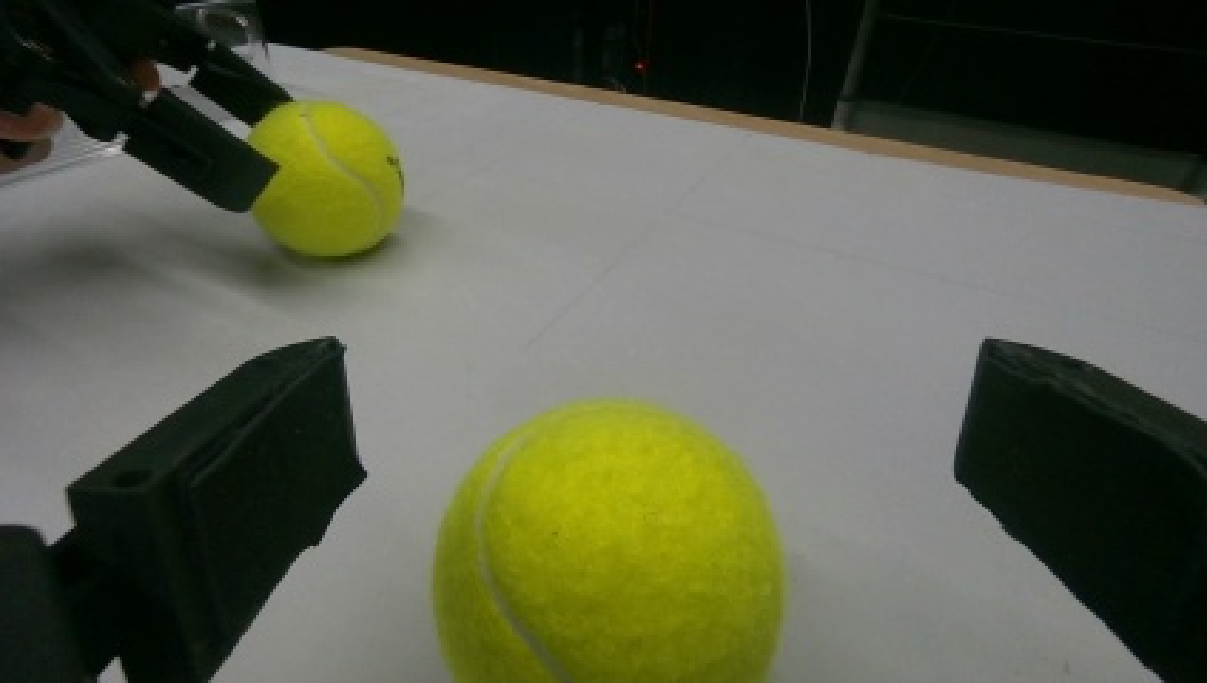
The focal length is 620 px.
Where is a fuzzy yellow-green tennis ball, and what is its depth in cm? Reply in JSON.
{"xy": [328, 206], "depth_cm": 24.5}
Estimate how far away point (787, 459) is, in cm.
19.0
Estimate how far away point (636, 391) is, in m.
0.213
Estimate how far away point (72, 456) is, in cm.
18.4
